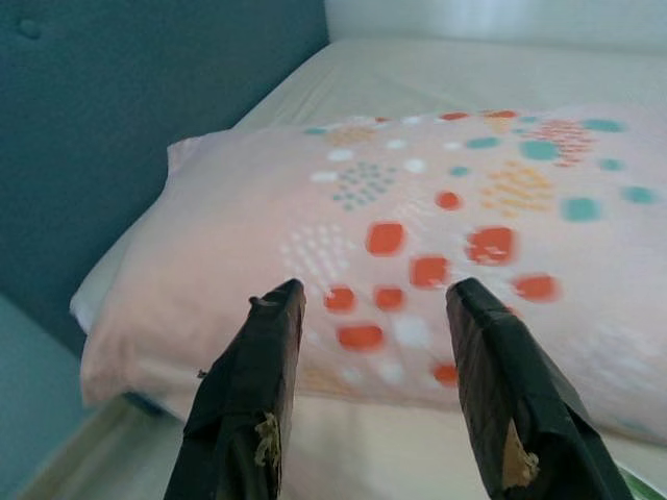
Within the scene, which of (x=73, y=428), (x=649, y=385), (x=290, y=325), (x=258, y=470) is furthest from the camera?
(x=73, y=428)

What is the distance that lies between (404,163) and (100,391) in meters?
0.40

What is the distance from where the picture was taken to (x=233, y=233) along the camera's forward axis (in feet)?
1.26

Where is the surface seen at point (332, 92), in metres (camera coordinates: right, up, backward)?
(0.002, 0.309, -0.852)

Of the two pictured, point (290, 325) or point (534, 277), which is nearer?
point (290, 325)

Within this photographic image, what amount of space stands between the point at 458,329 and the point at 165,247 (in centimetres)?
36.9

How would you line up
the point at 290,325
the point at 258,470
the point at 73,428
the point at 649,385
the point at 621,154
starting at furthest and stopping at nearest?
the point at 73,428, the point at 621,154, the point at 649,385, the point at 290,325, the point at 258,470

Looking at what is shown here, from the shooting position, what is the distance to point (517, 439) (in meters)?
0.07

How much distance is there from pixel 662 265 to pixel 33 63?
26.57 inches

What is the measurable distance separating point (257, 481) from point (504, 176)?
34.3 centimetres

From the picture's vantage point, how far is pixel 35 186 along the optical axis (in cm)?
55.0

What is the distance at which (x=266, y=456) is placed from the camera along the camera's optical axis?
0.215 ft

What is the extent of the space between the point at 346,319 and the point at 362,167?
0.15m

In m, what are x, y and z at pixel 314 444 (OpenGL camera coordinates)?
(-0.018, -0.202, -0.430)

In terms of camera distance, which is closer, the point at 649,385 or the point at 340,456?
the point at 649,385

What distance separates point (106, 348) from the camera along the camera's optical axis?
43.9cm

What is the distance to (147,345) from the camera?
16.41 inches

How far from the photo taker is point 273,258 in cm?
35.9

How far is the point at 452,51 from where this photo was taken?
0.89m

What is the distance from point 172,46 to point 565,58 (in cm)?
73.5

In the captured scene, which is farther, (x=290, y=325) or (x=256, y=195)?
(x=256, y=195)

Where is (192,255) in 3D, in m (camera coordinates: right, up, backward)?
(-0.128, -0.009, -0.388)

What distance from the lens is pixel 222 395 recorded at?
6.6 cm
